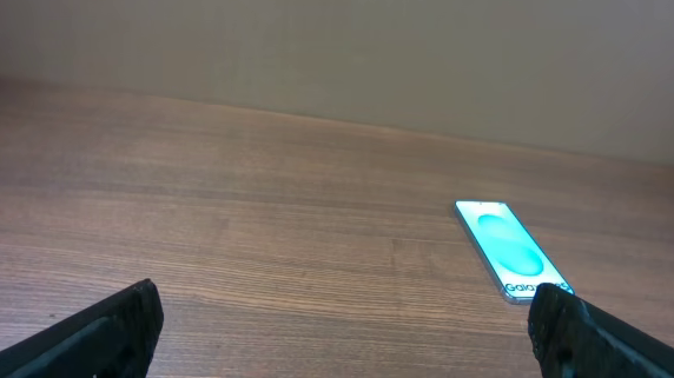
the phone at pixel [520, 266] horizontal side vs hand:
right
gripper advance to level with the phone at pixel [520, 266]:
22.0 cm
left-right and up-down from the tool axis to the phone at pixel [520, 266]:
right by 16.4 cm, down by 17.8 cm
